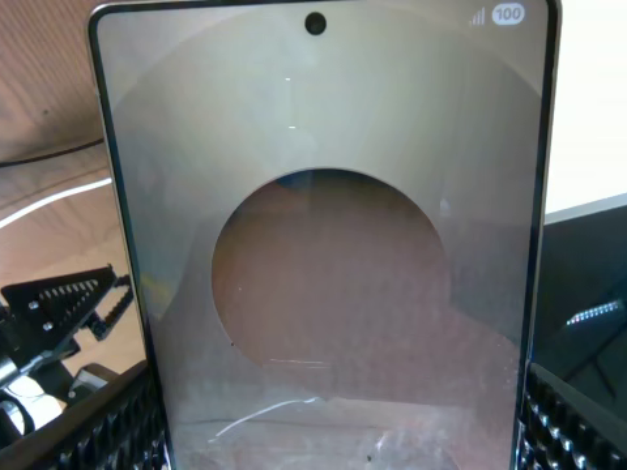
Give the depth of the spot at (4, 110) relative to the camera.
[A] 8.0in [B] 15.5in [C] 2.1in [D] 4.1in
[B]
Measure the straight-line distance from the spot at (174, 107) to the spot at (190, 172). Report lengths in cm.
1.1cm.
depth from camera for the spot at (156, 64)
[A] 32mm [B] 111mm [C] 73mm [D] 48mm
[C]
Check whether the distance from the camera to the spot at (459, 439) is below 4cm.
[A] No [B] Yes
[A]
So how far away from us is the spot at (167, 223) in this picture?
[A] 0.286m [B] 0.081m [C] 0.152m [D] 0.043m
[B]
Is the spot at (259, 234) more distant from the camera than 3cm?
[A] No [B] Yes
[B]
